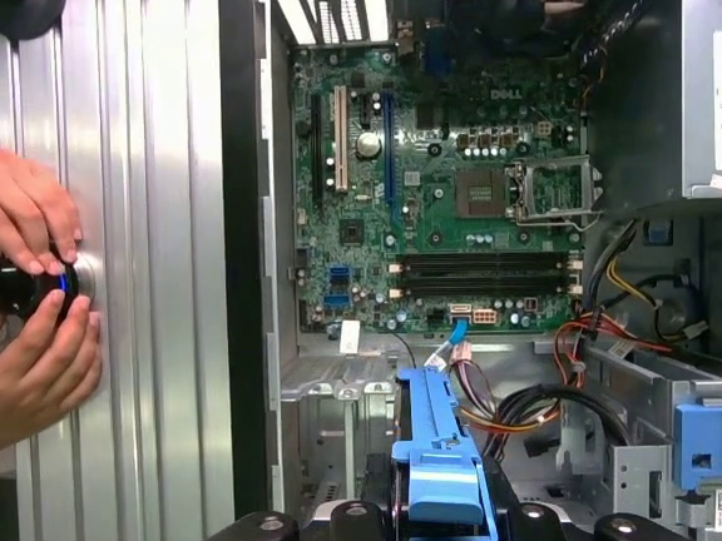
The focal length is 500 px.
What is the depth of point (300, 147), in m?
0.424
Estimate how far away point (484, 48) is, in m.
0.361
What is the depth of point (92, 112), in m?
0.444
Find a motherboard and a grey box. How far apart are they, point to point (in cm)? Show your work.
Motherboard: at (444, 188), depth: about 42.4 cm
Grey box: at (656, 134), depth: about 30.9 cm
Difference in the image plane: about 12.4 cm
Depth difference = 42.4 - 30.9 = 11.5 cm
Straight-line distance = sqrt(difference in the image plane^2 + depth difference^2) = sqrt(12.4^2 + 11.5^2) = 16.9 cm
